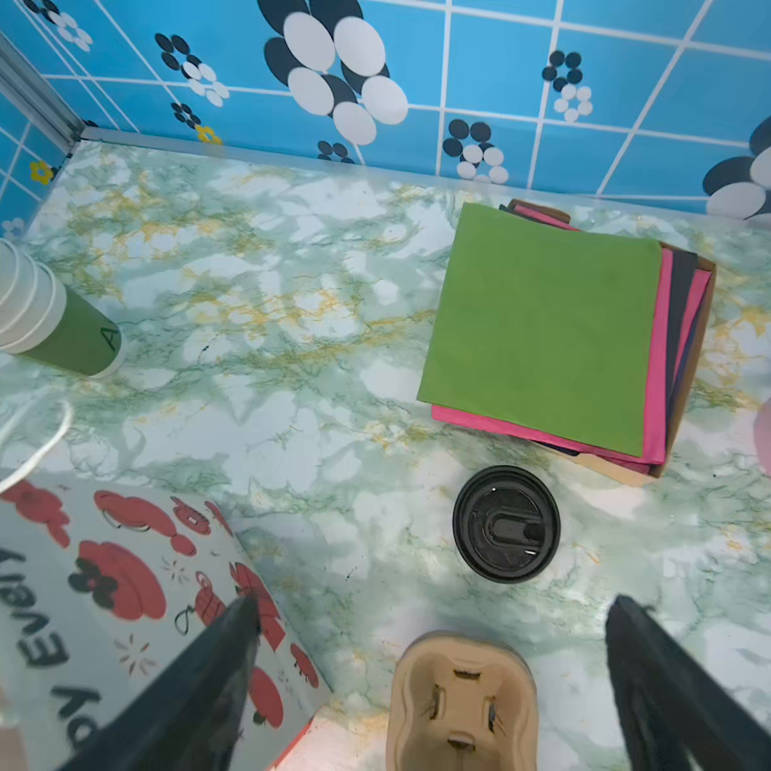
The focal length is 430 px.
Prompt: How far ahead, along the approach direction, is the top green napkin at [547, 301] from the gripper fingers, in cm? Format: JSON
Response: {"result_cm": 32.7}

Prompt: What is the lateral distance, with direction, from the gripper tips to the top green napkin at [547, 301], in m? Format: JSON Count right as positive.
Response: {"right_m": 0.114}

